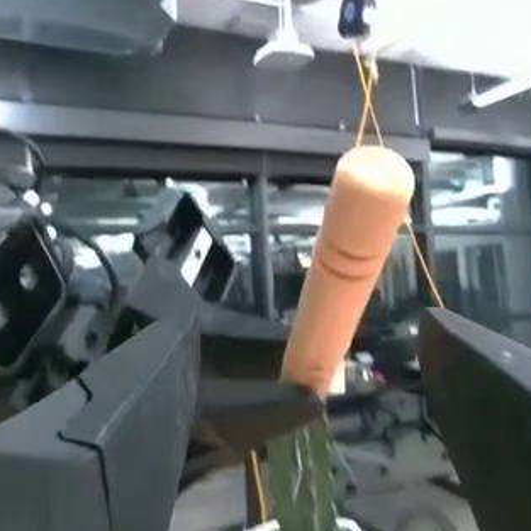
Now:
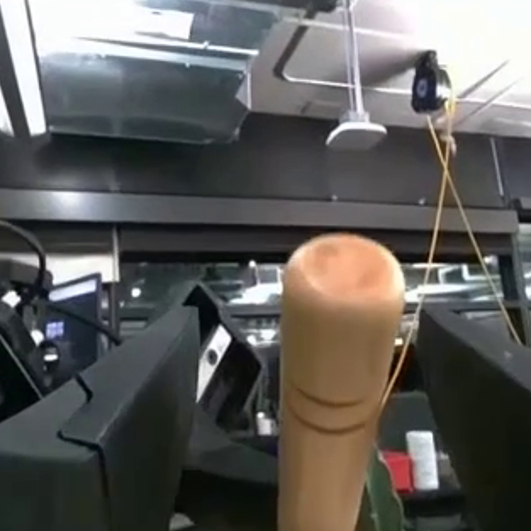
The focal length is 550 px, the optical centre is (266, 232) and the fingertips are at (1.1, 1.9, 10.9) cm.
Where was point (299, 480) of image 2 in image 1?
[315, 321]
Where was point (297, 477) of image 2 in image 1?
[314, 318]
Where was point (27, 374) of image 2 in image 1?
[54, 264]
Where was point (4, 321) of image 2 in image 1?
[36, 216]
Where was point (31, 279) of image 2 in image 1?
[29, 182]
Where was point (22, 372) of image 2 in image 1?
[51, 262]
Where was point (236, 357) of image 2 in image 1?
[215, 256]
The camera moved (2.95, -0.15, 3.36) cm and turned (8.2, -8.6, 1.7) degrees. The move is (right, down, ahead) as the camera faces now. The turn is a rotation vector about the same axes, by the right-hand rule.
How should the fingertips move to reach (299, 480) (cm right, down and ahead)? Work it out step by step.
In image 1: (315, 321)
Lens distortion: small
Corrected for the turn = (315, 321) rotated by (-8.2, 8.6, -1.7) degrees = (407, 405)
Disparity in x = 407 - 299 = 108 px
Pixels from centre = 407 - 266 = 141 px
Depth = (focal length * move right - pixels from centre * move ahead) / disparity = (550 * 2.95 - 141 * 3.36) / 108 = (1622.5 - 473.76) / 108 = 1148.74 / 108 = 10.6 cm
Right of the camera = (x - centre x) * depth / focal length = (299 - 266) * 10.6 / 550 = 0.6 cm
Down from the camera = (y - centre y) * depth / focal length = (480 - 232) * 10.6 / 550 = 4.8 cm
From the fingertips = (right, down, depth) - fingertips = (0.6, 4.8, 10.6) - (1.1, 1.9, 10.9) = (-0.5, 2.9, -0.3) cm
Between the fingers? no
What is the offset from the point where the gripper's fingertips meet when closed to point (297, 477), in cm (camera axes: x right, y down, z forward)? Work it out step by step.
In image 1: (314, 318)
Lens distortion: small
Corrected for the turn = (314, 318) rotated by (-8.2, 8.6, -1.7) degrees = (406, 402)
Disparity in x = 406 - 297 = 109 px
Pixels from centre = 406 - 266 = 140 px
Depth = (focal length * move right - pixels from centre * move ahead) / disparity = (550 * 2.95 - 140 * 3.36) / 109 = (1622.5 - 470.4) / 109 = 1152.1 / 109 = 10.6 cm
Right of the camera = (x - centre x) * depth / focal length = (297 - 266) * 10.6 / 550 = 0.6 cm
Down from the camera = (y - centre y) * depth / focal length = (477 - 232) * 10.6 / 550 = 4.7 cm
From the fingertips = (right, down, depth) - fingertips = (0.6, 4.7, 10.6) - (1.1, 1.9, 10.9) = (-0.5, 2.8, -0.3) cm
Between the fingers? no
